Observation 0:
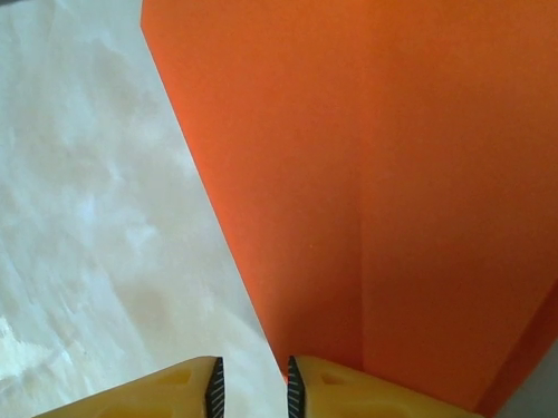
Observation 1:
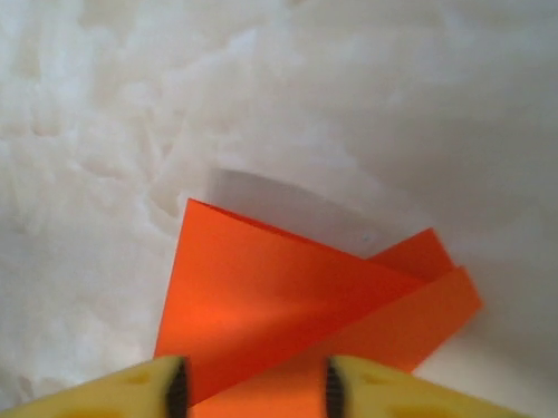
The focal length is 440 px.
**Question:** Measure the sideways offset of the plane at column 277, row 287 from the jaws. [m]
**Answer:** 0.005 m to the right.

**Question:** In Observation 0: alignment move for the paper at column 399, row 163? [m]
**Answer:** 0.024 m to the right, then 0.047 m up.

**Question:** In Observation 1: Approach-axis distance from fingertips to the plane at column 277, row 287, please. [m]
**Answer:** 0.028 m.

